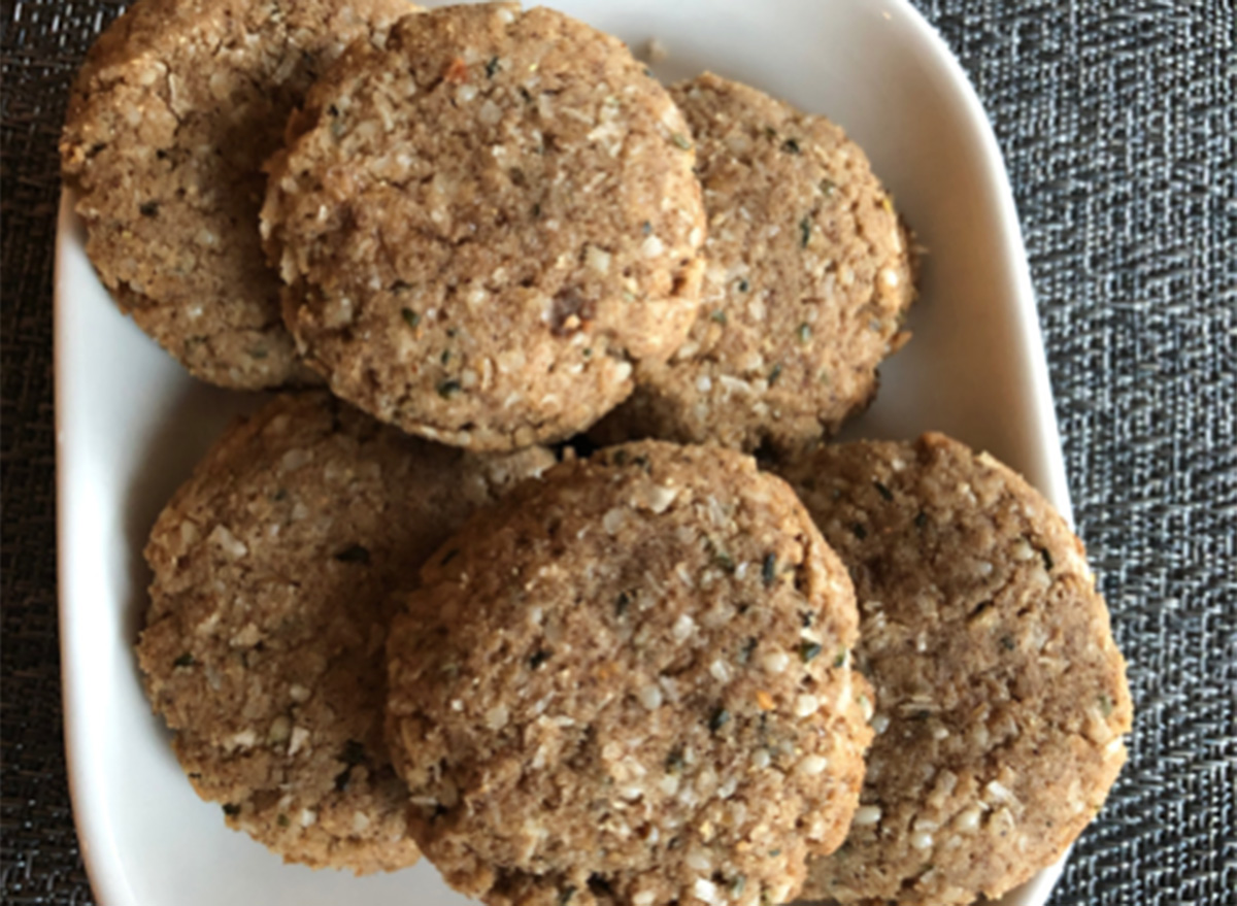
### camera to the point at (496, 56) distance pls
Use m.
0.199

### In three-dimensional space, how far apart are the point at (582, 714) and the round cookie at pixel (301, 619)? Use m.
0.041

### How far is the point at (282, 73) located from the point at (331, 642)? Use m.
0.070

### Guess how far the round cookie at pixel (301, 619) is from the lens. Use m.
0.210

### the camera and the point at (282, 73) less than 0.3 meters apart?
Yes

